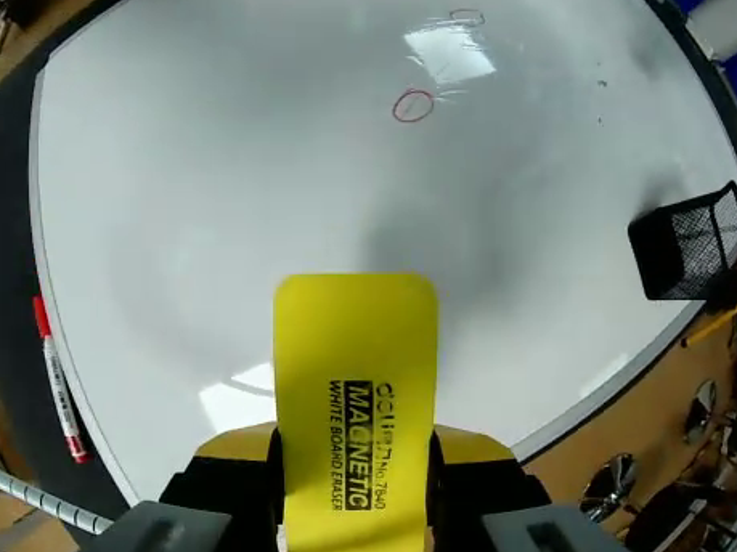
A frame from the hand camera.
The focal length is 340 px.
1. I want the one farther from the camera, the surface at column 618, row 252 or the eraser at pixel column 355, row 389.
The surface at column 618, row 252
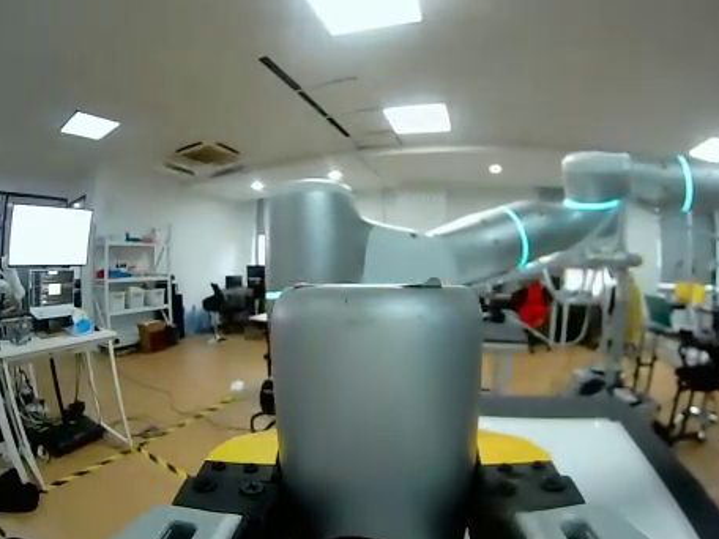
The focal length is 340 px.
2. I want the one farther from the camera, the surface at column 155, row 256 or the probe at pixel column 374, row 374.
The surface at column 155, row 256
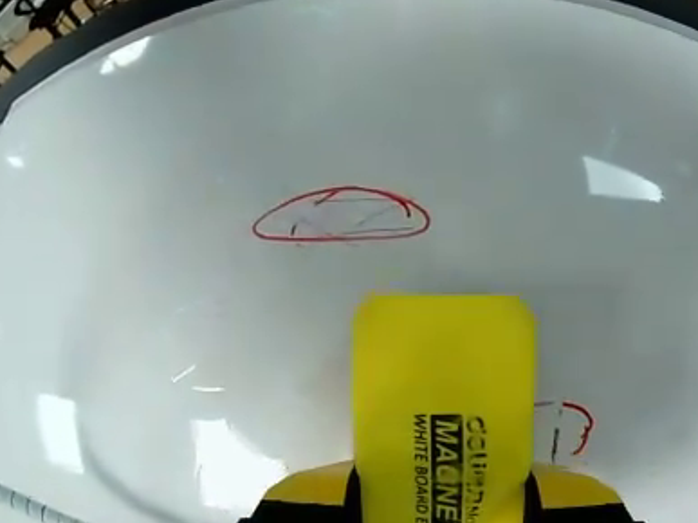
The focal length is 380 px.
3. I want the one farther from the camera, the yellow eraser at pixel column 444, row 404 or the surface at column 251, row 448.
The surface at column 251, row 448
